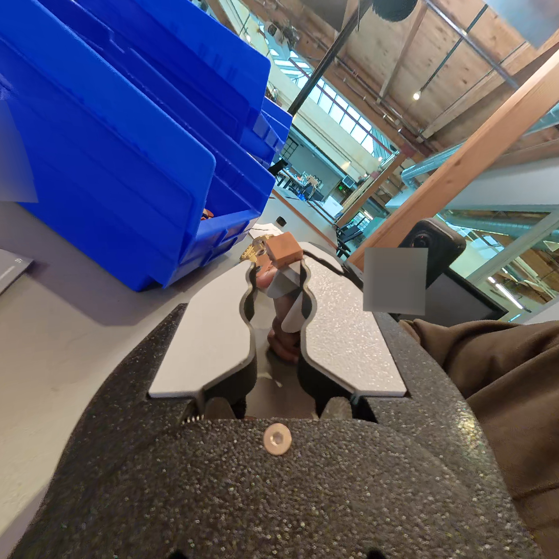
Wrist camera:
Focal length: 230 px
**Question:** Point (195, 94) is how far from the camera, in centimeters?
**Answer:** Around 32.0 cm.

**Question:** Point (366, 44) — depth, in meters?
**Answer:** Around 4.074 m.

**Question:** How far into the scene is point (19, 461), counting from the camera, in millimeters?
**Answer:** Around 96 mm.

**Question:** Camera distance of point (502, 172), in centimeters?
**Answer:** Around 370.4 cm.

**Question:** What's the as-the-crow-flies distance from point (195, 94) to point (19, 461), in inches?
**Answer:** Around 15.6 in.

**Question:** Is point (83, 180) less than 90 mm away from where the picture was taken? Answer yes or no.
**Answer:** No.

